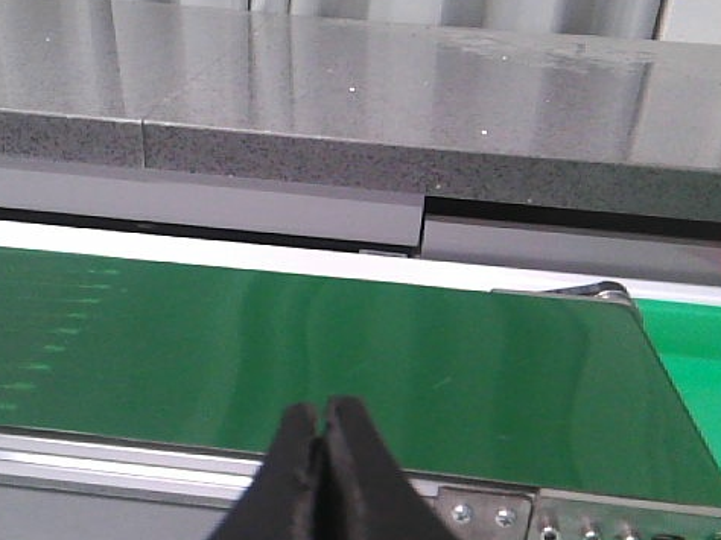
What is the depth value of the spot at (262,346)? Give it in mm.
348 mm

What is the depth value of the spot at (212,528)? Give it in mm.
315 mm

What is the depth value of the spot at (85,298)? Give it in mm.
372 mm

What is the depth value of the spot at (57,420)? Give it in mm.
289 mm

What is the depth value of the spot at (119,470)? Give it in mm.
285 mm

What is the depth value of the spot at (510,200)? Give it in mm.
573 mm

